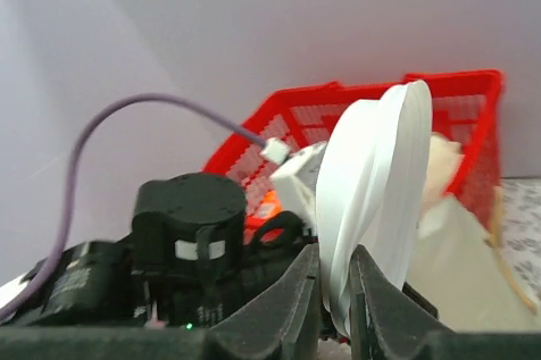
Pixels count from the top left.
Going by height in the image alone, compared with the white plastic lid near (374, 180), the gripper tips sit lower.
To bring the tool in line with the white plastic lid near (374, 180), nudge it right.
